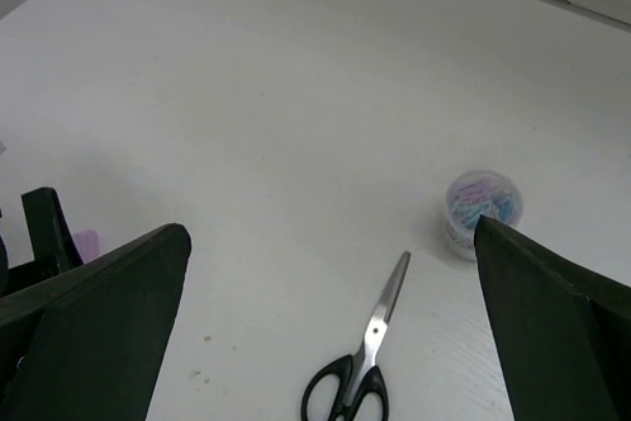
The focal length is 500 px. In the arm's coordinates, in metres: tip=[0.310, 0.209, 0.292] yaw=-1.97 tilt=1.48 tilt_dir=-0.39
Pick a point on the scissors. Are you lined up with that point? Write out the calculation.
Scissors: pixel (359, 373)
Where the gripper would land if lowered vertically: (381, 397)
Offset right in the picture ≈ -0.016 m
Offset up in the picture ≈ 0.017 m
Picture right, in the arm's axes = (cos(yaw), sin(yaw)) = (cos(-1.97), sin(-1.97)) = (-0.389, -0.921)
Picture up, in the arm's axes = (-sin(yaw), cos(yaw)) = (0.921, -0.389)
Move = offset right × picture right + offset up × picture up = -0.016 × (-0.389, -0.921) + 0.017 × (0.921, -0.389) = (0.022, 0.008) m
Target = tip + move = (0.310, 0.209) + (0.022, 0.008) = (0.332, 0.217) m
Distance to move = √(0.022² + 0.008²) = 0.023 m
Lined up (within 0.02 m)? 0.023 ≥ 0.02, so no
